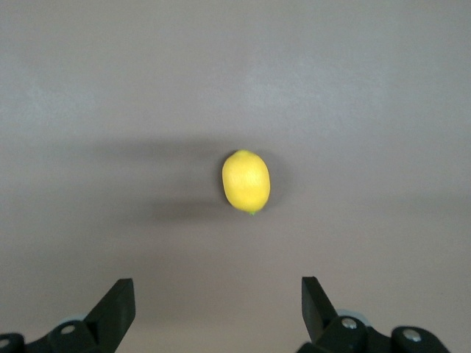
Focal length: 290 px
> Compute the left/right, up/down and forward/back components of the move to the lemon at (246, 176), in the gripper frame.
Right 2.3 cm; up 4.0 cm; forward 18.3 cm
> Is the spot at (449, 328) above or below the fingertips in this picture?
Below
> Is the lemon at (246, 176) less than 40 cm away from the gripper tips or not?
Yes
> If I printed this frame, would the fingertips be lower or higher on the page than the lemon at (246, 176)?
Lower
